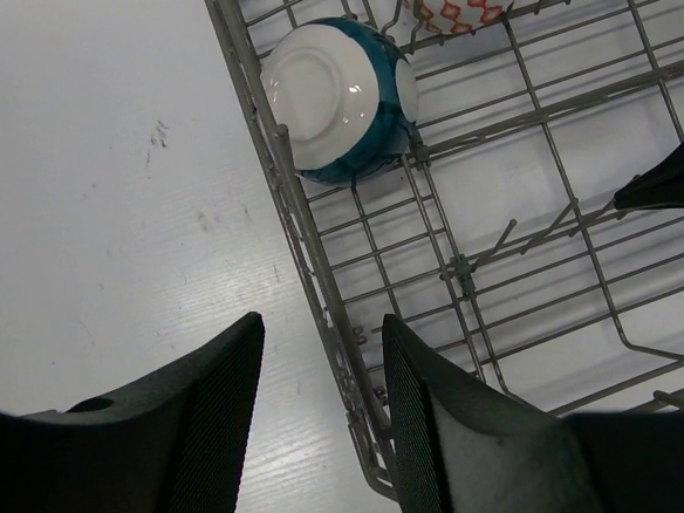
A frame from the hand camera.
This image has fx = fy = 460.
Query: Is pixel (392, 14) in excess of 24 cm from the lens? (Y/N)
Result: Y.
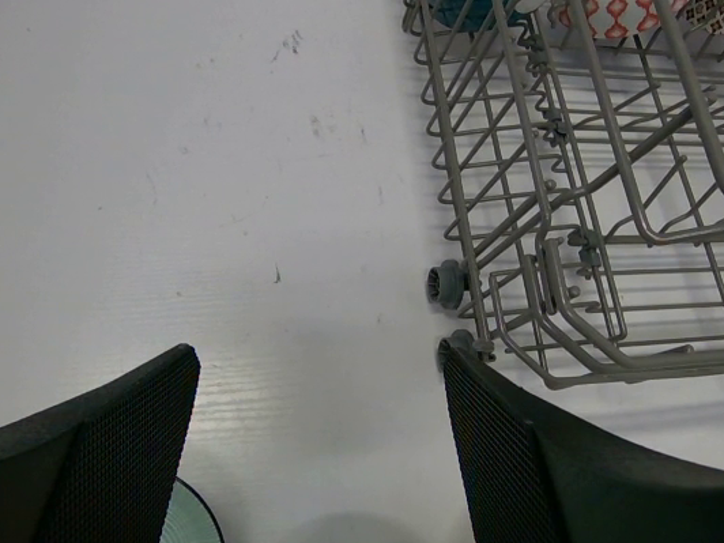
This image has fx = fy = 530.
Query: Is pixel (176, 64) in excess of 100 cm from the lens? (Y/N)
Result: N.
